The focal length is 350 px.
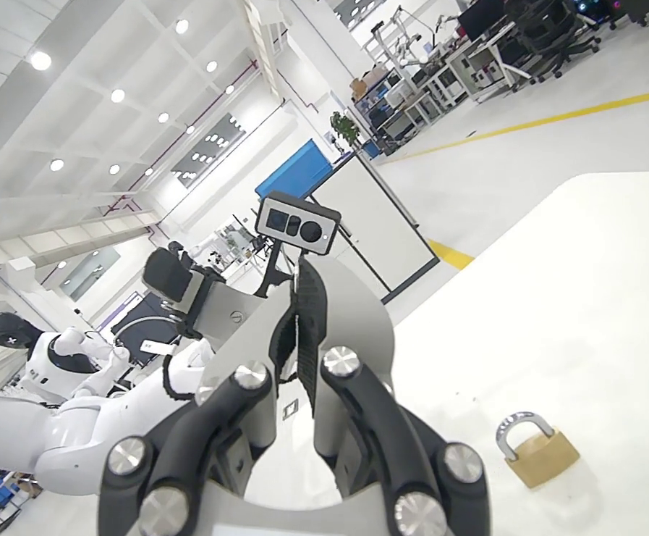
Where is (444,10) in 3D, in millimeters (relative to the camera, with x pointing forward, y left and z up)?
(5970, -2030, 4303)

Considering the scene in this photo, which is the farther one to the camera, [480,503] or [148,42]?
[148,42]

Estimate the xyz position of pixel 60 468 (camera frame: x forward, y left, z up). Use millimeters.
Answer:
(372, 325, -250)

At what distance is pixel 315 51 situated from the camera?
5.36m

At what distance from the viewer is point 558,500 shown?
0.790 feet

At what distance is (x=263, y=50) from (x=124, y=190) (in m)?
3.37

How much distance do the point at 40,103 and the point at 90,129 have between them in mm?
957

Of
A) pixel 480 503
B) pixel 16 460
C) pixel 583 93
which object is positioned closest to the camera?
pixel 480 503

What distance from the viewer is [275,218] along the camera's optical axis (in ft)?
0.91

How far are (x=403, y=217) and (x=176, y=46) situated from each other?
4.35 meters

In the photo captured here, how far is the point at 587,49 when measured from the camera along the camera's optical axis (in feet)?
11.65

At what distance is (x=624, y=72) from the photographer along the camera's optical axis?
8.568 ft

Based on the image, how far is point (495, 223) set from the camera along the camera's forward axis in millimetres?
2294

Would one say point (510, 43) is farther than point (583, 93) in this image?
Yes

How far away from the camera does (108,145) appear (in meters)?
4.89

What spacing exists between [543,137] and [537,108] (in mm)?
823

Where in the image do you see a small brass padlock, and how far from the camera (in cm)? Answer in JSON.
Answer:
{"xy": [537, 450], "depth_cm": 25.0}

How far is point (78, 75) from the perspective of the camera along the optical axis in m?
3.59
